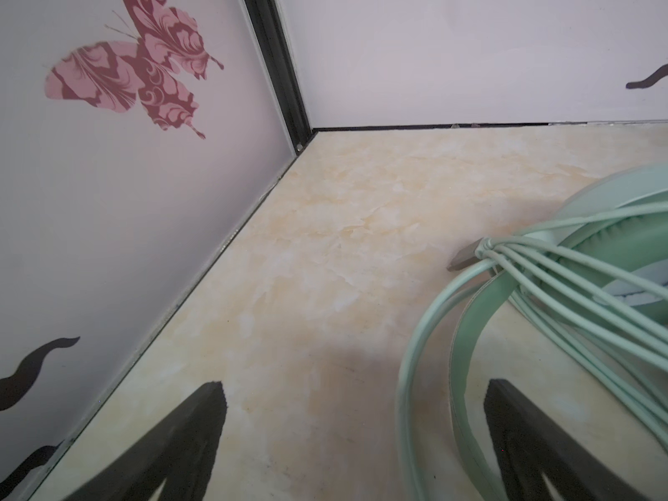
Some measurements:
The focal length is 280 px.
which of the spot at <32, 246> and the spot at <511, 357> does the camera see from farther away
The spot at <32, 246>
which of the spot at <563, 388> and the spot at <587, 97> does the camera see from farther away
The spot at <587, 97>
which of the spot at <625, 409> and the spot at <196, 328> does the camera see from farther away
The spot at <196, 328>
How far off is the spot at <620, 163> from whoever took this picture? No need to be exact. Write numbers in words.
Two hundred sixty-four millimetres
